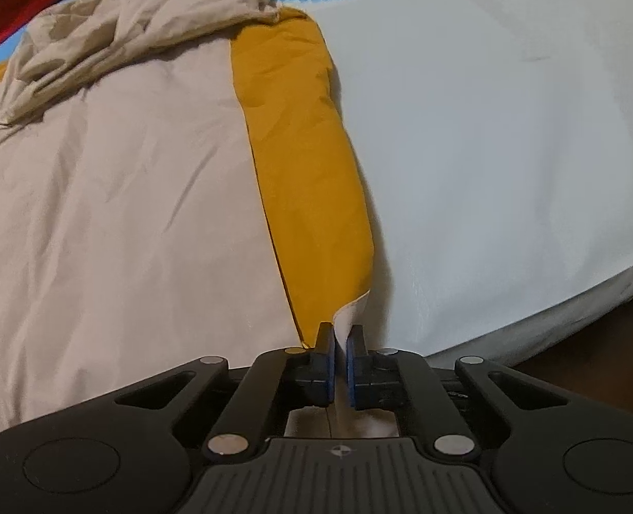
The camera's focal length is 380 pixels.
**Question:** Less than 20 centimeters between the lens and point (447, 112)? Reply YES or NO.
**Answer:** NO

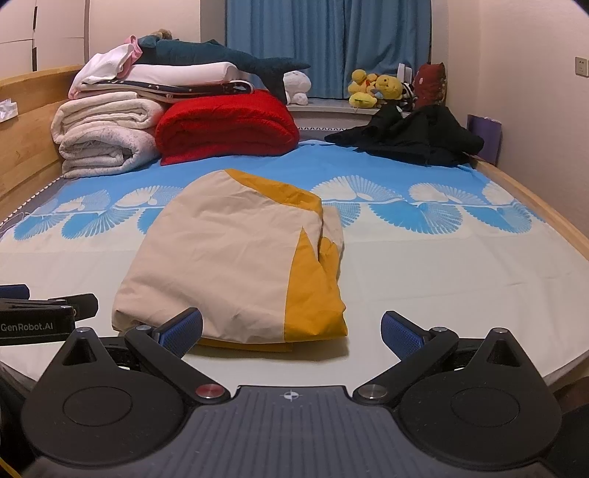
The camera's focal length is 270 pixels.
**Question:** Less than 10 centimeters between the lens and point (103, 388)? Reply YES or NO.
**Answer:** YES

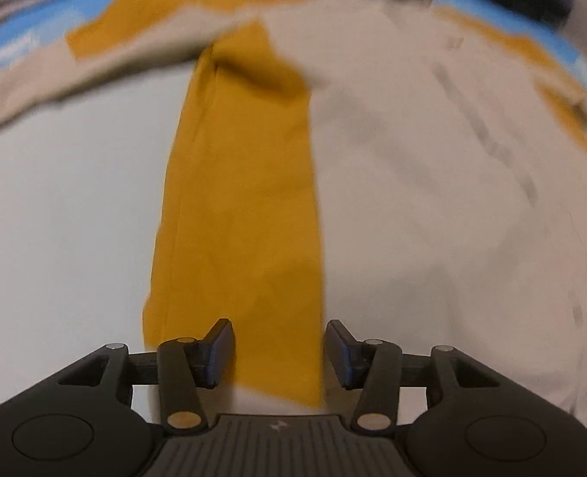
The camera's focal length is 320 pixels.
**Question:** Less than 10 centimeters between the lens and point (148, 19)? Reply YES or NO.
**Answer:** NO

